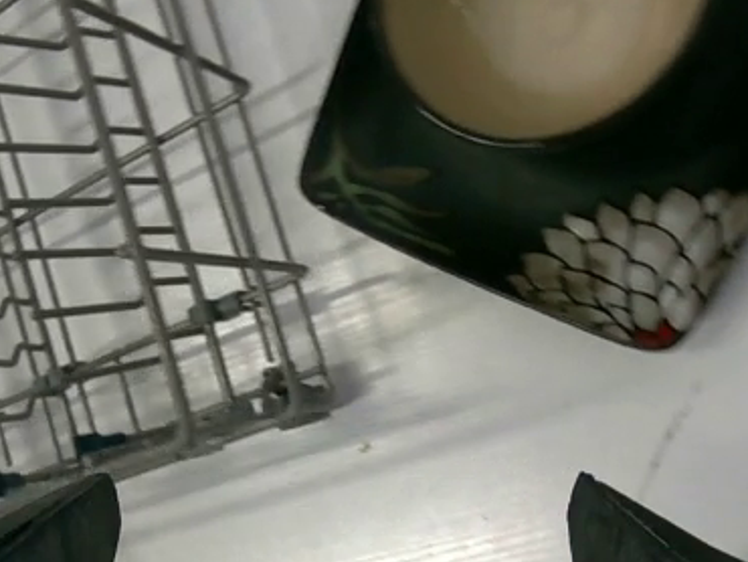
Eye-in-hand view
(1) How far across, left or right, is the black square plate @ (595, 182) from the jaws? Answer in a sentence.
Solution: The off-center distance of the black square plate from the gripper centerline is 9.5 centimetres right.
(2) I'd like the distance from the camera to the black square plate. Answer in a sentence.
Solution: The black square plate lies at roughly 31.8 centimetres from the camera.
